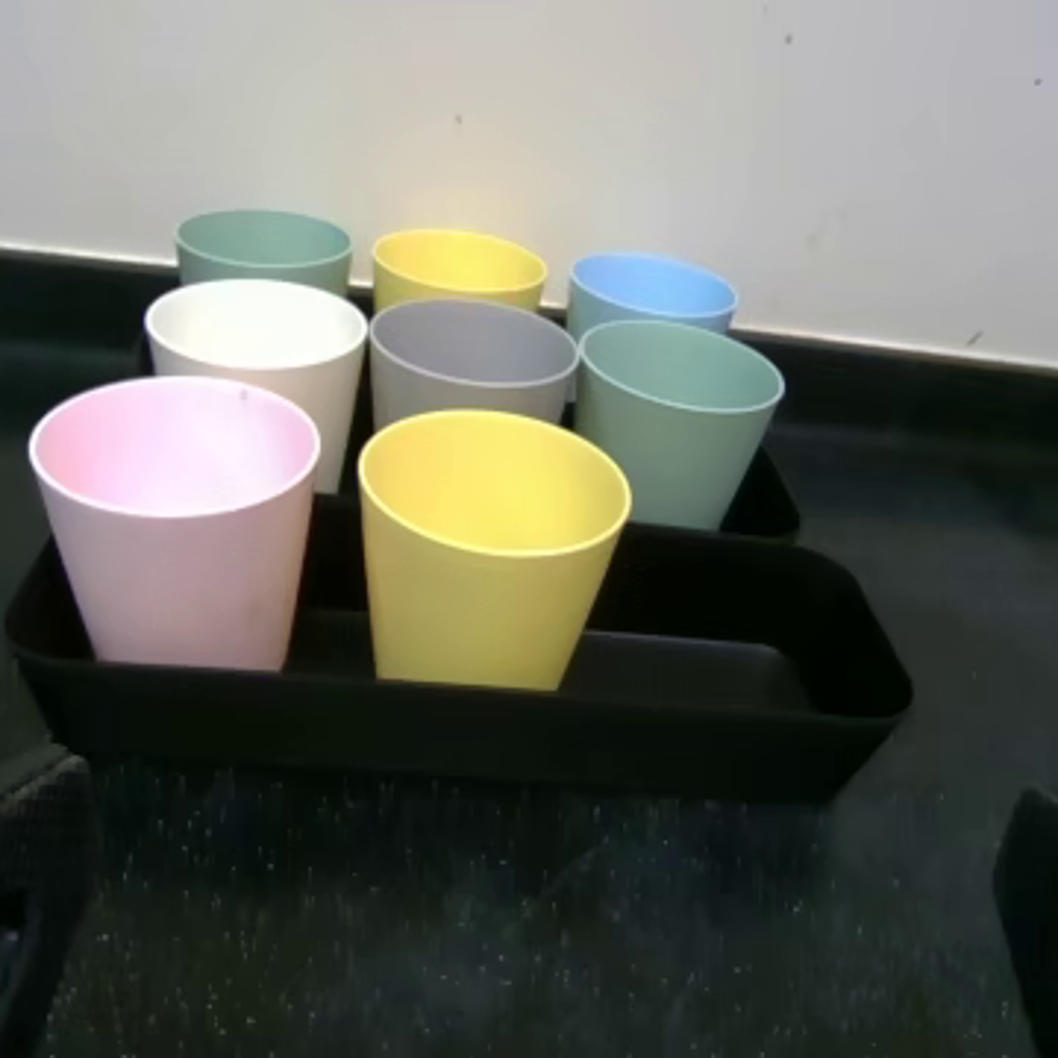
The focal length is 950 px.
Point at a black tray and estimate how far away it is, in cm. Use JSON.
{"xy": [715, 662], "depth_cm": 35.2}
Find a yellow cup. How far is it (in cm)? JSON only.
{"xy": [495, 512], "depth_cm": 30.8}
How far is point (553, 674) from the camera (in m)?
0.29
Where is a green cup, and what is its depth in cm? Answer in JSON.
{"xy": [645, 357], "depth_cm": 39.6}
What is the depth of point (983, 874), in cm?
28.9
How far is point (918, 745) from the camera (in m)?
0.33
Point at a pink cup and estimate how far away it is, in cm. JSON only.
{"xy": [174, 456], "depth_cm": 29.1}
